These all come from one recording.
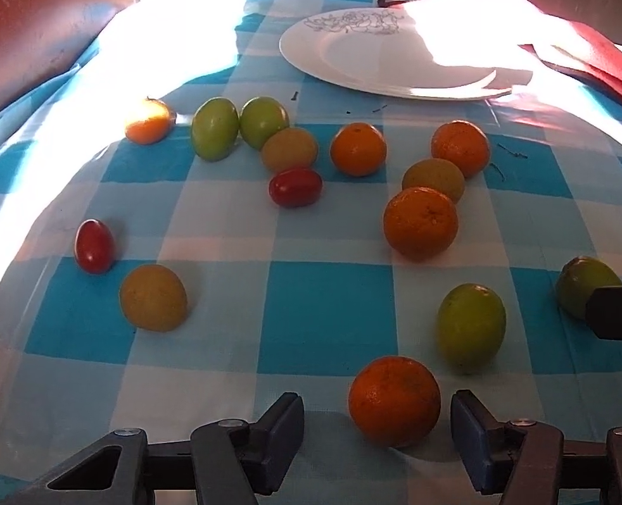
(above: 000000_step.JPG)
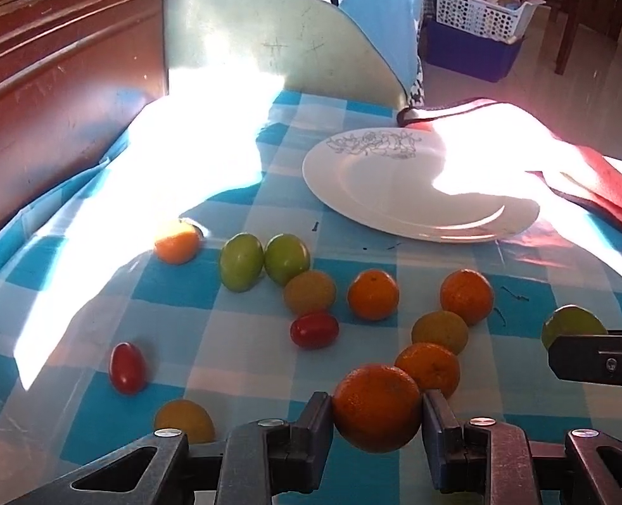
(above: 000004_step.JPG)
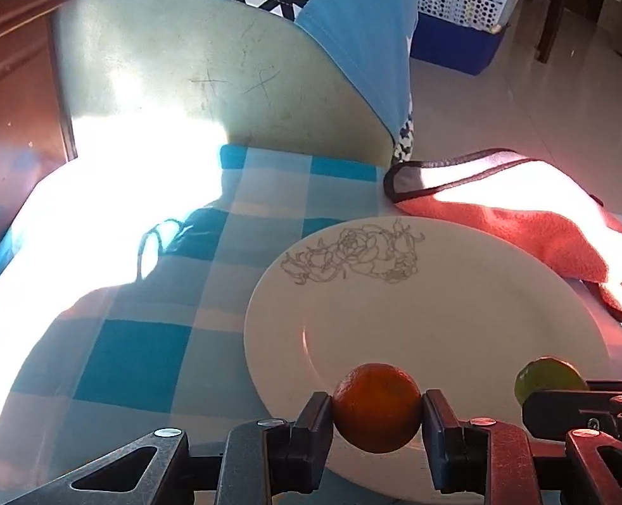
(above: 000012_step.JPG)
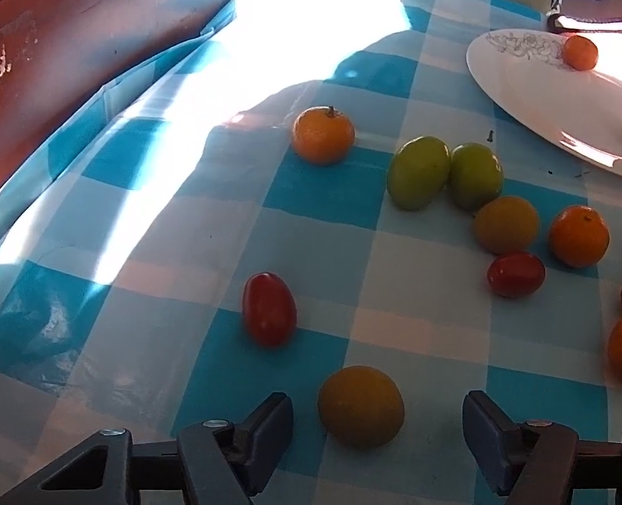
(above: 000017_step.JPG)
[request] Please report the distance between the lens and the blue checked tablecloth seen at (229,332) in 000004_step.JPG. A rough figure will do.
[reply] The blue checked tablecloth seen at (229,332) in 000004_step.JPG sits about 0.27 m away.
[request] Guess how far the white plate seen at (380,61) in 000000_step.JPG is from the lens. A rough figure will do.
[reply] The camera is 0.35 m from the white plate seen at (380,61) in 000000_step.JPG.
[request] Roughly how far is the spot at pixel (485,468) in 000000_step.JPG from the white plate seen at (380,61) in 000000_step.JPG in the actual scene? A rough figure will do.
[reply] Around 0.33 m.
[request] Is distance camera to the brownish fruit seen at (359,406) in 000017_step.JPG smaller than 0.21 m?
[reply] yes
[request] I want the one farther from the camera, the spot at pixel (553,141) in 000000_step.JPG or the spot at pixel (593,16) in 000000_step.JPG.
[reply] That's the spot at pixel (593,16) in 000000_step.JPG.
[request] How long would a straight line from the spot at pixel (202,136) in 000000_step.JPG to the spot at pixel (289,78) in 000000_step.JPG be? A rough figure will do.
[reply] They're about 0.11 m apart.
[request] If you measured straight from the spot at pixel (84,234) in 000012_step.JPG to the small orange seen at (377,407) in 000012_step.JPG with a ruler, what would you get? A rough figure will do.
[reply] Around 0.27 m.
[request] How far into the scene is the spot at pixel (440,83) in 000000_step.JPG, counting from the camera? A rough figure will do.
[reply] Roughly 0.32 m from the viewpoint.
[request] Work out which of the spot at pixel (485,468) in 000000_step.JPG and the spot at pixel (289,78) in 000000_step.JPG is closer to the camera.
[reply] the spot at pixel (485,468) in 000000_step.JPG
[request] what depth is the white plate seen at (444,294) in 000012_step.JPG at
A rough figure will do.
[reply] It's roughly 0.28 m from the lens.
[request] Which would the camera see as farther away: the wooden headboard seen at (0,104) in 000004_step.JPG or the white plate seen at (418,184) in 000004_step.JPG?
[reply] That's the white plate.
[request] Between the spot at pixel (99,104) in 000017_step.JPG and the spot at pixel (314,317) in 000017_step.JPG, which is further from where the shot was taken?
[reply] The spot at pixel (99,104) in 000017_step.JPG lies farther out.
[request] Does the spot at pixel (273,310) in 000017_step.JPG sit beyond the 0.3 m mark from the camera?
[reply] no
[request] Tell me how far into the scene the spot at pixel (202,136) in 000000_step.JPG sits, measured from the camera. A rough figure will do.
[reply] Looks like 0.25 m.
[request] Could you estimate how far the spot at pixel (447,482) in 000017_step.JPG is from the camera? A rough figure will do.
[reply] About 0.15 m.
